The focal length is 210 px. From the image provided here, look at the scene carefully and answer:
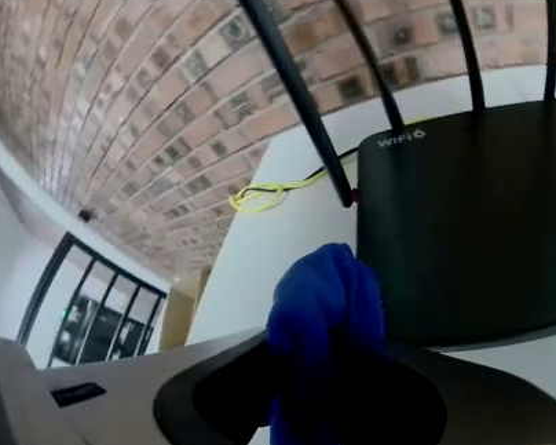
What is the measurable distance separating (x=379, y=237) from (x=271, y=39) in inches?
5.13

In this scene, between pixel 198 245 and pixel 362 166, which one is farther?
pixel 198 245

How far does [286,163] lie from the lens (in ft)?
1.081

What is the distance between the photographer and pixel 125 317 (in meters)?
1.214

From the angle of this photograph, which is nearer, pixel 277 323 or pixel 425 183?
pixel 277 323

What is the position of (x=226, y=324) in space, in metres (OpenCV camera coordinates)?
(-0.053, 0.102, 0.196)

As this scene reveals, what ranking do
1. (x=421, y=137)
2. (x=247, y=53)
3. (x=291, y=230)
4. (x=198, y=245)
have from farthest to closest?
(x=198, y=245) > (x=247, y=53) > (x=291, y=230) > (x=421, y=137)

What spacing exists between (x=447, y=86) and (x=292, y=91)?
1.031ft

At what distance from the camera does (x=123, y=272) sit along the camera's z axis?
4.009ft

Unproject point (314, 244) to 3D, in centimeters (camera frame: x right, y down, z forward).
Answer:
(3.4, 2.1, 19.3)

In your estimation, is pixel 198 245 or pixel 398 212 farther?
pixel 198 245

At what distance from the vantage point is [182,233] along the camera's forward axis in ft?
3.158

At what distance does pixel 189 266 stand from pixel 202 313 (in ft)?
4.044

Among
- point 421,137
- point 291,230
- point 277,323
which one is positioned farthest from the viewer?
point 291,230

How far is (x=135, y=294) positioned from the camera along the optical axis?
1300mm

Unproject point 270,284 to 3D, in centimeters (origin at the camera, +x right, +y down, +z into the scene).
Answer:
(-0.8, 5.9, 19.5)

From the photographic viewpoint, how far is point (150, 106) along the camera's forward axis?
45.2cm

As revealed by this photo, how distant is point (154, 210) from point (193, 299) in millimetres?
719

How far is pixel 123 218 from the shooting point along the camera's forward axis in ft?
3.404

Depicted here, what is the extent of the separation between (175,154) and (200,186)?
0.126 meters

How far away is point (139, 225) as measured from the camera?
1.035 metres

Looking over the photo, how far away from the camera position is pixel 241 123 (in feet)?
1.438

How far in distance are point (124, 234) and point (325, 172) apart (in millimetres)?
1475
